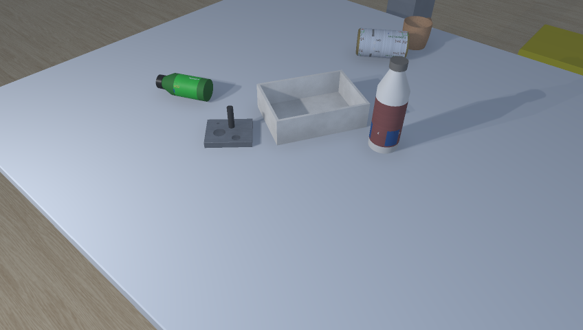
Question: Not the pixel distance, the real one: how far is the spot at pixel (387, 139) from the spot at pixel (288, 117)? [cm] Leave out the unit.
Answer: 18.4

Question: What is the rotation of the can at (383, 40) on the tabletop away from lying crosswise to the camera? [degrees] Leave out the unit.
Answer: 8

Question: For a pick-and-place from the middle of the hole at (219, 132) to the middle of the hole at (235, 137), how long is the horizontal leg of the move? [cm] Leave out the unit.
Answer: 3.6

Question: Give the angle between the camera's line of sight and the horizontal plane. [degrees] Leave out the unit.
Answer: 42

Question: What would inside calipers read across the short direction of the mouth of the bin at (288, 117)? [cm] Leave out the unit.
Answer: 12.4

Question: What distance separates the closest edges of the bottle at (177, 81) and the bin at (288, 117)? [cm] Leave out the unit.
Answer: 10.7

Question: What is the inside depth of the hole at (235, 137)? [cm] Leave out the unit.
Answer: 0.7

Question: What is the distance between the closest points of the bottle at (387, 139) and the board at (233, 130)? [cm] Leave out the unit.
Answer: 22.0

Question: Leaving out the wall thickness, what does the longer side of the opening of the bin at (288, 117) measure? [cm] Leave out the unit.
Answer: 17.7

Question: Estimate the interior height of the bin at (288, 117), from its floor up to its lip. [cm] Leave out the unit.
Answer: 5.0

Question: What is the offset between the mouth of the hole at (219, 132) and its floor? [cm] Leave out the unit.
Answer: 0.9

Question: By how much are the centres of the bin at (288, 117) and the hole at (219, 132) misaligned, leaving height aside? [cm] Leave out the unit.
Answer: 19.2

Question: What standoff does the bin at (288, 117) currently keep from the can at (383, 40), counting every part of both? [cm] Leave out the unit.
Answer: 15.5

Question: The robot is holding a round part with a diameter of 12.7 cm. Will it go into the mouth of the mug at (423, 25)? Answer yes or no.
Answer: no

